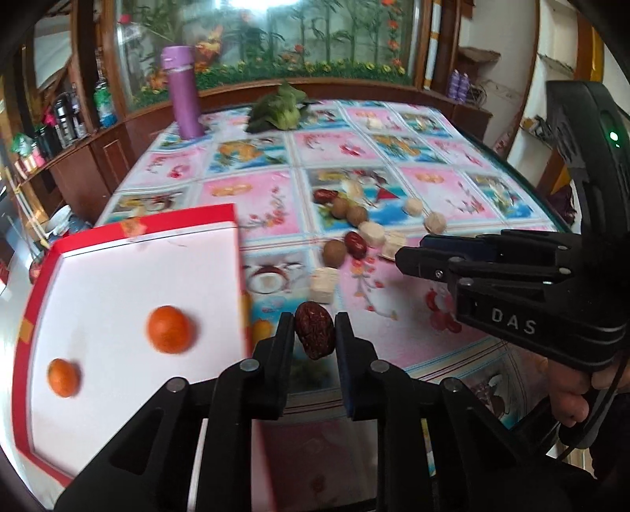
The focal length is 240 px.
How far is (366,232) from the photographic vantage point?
226 millimetres

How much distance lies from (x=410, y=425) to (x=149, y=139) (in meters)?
1.561

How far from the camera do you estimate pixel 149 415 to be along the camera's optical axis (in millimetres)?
48

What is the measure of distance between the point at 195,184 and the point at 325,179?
0.184 meters

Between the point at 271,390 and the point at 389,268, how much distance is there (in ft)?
0.563

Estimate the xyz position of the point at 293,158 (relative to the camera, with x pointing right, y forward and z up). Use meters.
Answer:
(-0.029, 0.349, 0.155)

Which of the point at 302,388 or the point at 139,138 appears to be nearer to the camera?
the point at 302,388

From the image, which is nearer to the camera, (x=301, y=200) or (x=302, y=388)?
(x=302, y=388)

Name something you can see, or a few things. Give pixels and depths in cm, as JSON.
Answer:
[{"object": "red tray", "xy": [197, 272], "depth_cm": 20.1}]

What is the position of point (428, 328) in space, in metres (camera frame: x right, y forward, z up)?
(0.094, 0.175, -0.056)

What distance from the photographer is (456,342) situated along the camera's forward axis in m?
0.164

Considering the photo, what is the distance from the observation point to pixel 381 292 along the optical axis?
7.83 inches

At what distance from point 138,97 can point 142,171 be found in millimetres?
1154

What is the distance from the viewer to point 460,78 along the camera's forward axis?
992mm

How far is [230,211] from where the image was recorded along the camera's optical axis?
0.760 ft

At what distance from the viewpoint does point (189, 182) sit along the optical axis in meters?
0.310

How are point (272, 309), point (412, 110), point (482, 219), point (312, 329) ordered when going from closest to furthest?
point (312, 329) → point (272, 309) → point (482, 219) → point (412, 110)

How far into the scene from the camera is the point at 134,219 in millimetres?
203
